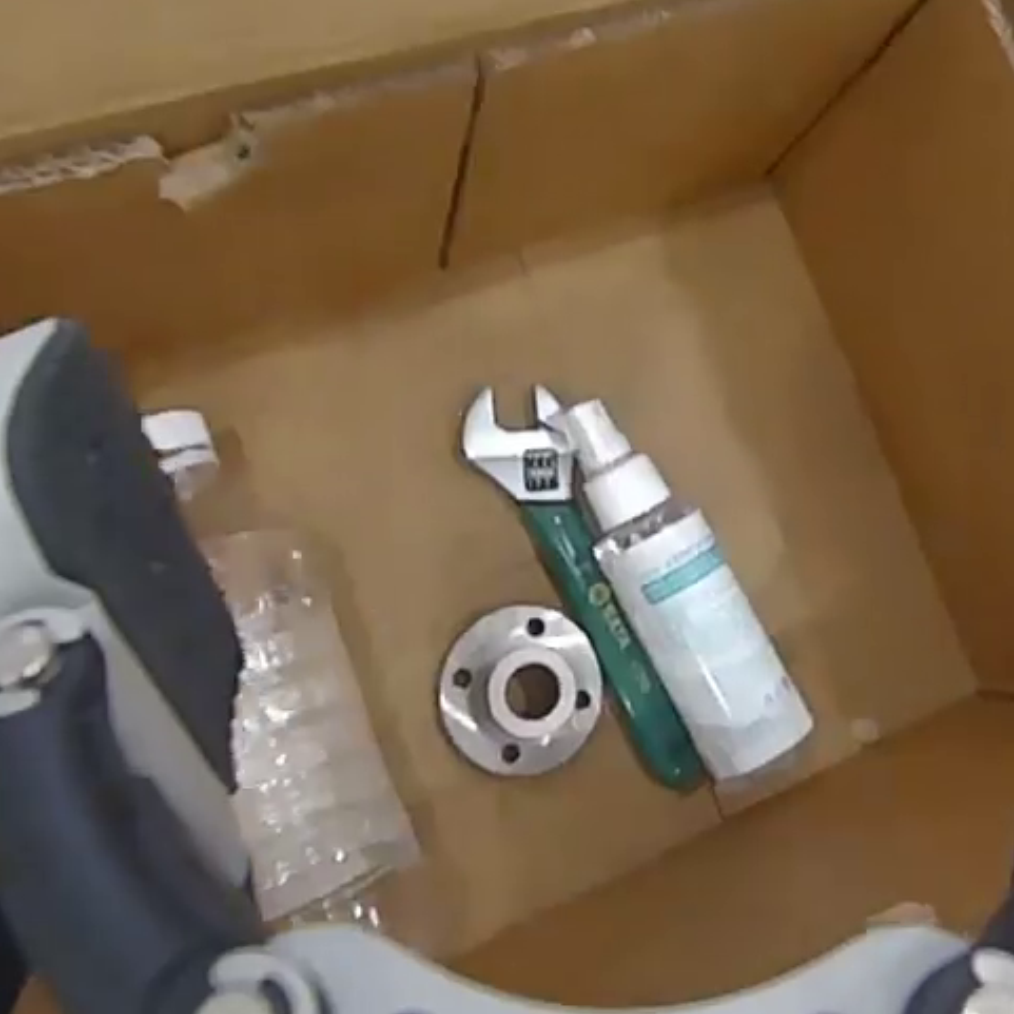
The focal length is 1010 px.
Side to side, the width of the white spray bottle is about 1.6 inches.
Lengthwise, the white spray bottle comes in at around 5.3 inches.
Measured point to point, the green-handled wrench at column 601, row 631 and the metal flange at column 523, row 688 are 1.3 inches apart.
